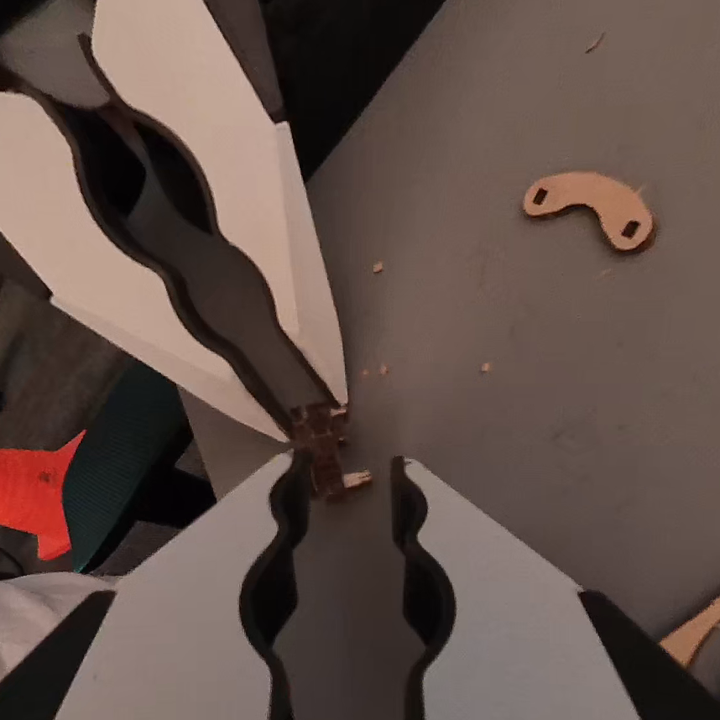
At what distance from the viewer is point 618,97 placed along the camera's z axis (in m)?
0.153

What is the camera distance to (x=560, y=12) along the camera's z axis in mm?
170

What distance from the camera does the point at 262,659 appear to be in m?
0.077

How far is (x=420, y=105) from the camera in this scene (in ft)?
0.633

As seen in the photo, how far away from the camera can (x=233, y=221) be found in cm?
15.9

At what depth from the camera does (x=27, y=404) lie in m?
2.150

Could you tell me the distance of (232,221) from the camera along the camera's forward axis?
0.521ft

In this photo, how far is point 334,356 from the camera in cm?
17.0

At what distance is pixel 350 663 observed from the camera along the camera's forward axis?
6.04 inches
